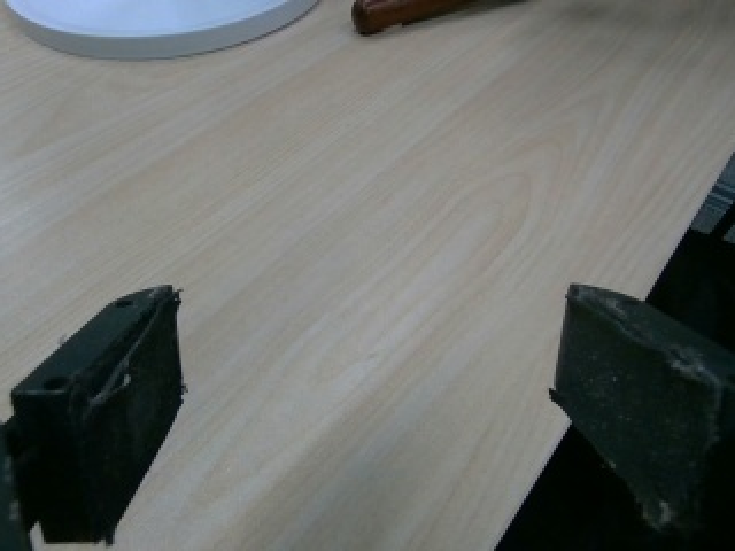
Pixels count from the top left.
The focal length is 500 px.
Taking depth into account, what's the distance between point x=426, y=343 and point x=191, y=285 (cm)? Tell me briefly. I'd say 8.5 cm.
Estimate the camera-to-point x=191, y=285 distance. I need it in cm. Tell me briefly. Maybe 17.5 cm.
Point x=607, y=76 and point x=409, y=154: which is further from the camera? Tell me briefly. The farther one is point x=607, y=76.
